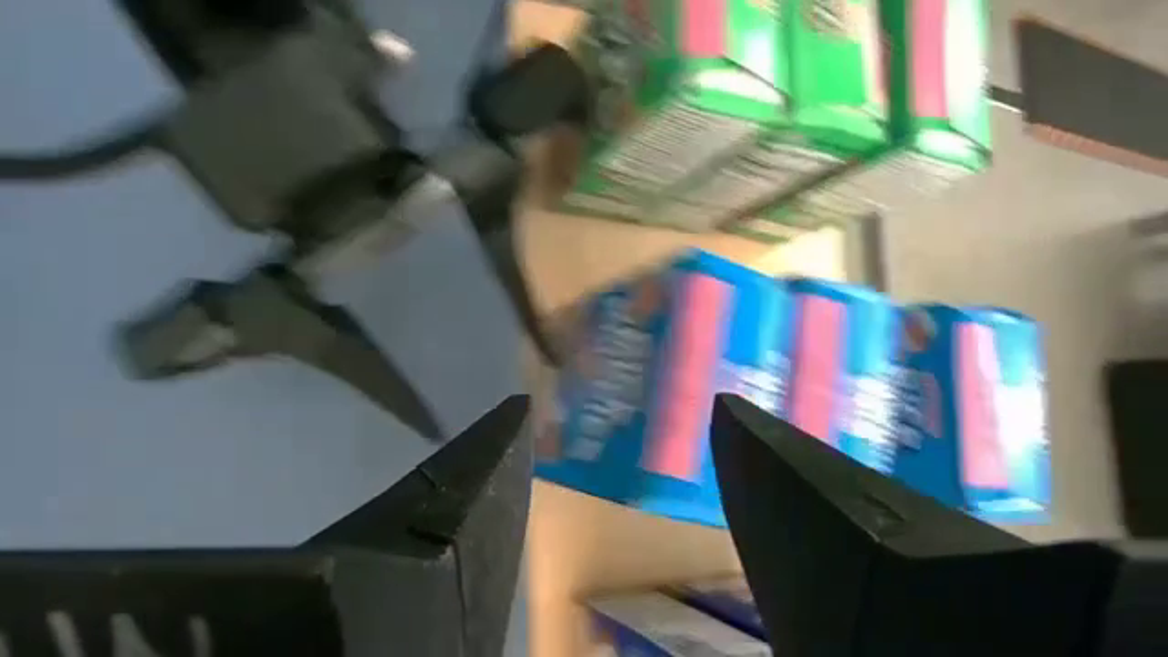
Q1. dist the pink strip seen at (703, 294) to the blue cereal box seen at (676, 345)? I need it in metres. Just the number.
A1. 0.016

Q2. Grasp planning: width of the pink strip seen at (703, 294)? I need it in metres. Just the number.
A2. 0.013

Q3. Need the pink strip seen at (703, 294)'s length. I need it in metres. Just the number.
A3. 0.055

